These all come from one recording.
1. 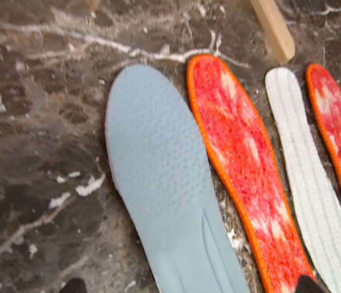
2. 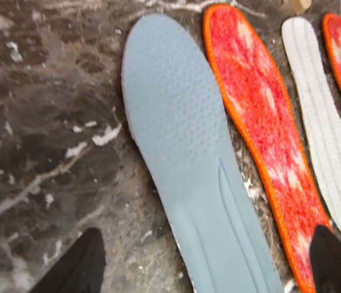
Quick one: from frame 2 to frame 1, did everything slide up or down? Down.
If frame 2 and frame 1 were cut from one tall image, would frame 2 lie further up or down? Down.
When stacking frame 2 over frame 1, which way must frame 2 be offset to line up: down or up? Down.
